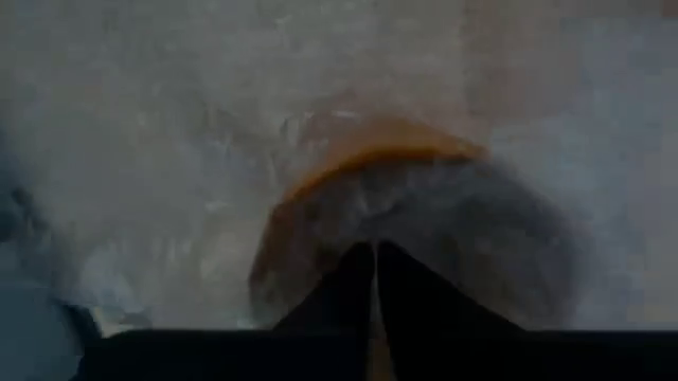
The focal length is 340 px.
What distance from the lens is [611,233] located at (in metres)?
0.179

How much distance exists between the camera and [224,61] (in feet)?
0.541

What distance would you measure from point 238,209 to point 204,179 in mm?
23

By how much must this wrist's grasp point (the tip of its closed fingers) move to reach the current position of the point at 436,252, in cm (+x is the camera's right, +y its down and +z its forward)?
(3.5, 1.0, 5.0)

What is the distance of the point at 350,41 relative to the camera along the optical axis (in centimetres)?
16.0

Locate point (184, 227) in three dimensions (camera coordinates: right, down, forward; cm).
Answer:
(-8.5, 1.9, 18.7)

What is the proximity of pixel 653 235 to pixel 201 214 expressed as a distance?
0.785 ft

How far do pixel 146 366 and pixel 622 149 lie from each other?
0.211 m

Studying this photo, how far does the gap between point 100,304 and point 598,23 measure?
30.3cm

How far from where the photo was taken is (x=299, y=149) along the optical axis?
0.174 m

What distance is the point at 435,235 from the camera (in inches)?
6.25

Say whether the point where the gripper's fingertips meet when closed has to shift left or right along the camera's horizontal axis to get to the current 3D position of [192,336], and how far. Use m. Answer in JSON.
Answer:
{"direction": "left", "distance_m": 0.025}

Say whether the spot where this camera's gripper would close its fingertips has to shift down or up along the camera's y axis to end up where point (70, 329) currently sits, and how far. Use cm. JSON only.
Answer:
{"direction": "down", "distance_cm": 6.7}

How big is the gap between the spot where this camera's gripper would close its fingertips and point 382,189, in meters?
0.050

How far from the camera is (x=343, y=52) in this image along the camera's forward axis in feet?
0.530

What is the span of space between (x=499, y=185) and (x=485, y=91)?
46 millimetres

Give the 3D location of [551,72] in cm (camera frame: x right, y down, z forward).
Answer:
(10.0, -5.6, 16.0)

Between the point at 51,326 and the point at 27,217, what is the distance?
0.069m

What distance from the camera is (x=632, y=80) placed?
160 millimetres

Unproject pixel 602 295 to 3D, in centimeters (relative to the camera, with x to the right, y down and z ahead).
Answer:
(14.4, 5.7, 18.6)

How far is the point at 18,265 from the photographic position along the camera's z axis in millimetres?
201

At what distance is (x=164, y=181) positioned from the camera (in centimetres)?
18.1
